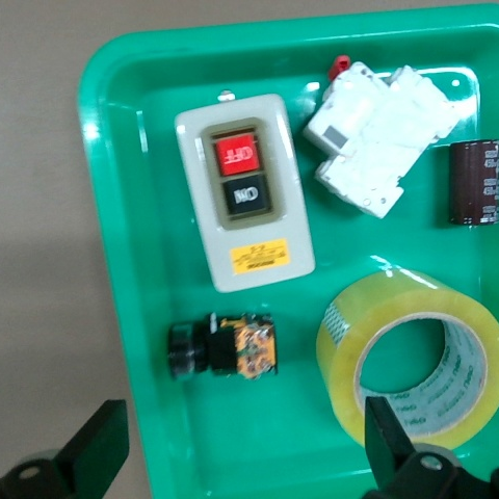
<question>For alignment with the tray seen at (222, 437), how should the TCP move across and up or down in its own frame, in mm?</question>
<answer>left 26 / down 80</answer>
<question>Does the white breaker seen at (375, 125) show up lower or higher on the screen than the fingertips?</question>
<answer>higher</answer>
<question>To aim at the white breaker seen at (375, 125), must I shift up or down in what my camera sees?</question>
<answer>up</answer>
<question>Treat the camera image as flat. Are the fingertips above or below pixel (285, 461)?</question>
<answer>above</answer>
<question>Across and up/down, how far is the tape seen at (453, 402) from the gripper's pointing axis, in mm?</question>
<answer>right 126 / down 42</answer>
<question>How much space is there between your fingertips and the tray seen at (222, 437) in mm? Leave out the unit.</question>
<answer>144</answer>
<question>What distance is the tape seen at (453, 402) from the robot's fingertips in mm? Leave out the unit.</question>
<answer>161</answer>
